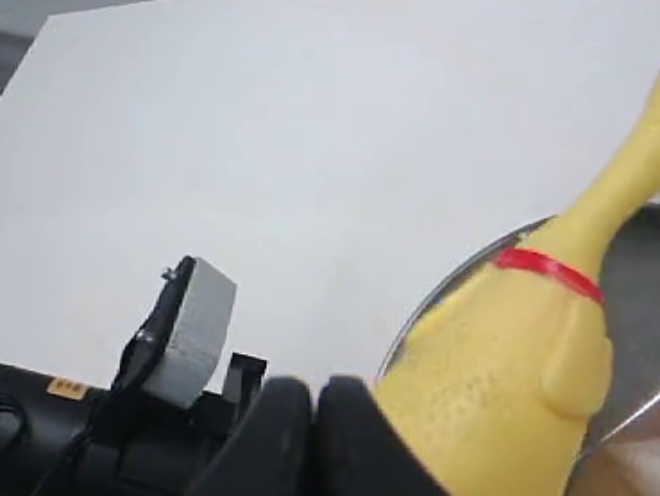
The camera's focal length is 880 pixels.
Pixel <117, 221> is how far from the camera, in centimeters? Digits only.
81.8
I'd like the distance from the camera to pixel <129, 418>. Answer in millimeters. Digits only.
385
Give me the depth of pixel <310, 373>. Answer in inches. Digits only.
23.2
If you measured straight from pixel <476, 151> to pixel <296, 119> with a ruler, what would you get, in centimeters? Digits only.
19.2
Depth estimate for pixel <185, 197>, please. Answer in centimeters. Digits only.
77.6
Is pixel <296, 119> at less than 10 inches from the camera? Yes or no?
No.
